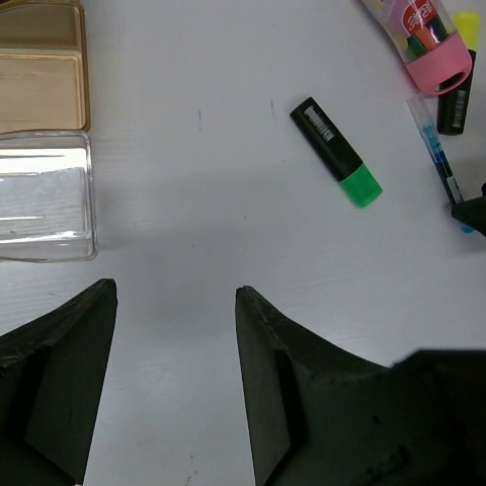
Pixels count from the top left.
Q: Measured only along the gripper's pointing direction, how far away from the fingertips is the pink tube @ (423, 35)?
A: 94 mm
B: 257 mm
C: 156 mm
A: B
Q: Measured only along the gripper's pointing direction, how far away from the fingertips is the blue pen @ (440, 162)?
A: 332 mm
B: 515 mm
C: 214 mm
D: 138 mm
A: C
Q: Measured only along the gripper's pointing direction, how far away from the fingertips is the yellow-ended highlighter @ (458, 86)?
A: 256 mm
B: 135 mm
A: A
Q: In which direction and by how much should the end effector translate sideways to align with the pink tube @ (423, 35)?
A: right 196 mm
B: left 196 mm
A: A
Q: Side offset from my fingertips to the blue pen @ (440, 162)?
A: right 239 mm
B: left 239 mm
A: A
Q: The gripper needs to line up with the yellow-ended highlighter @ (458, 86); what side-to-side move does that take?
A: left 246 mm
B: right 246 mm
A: B
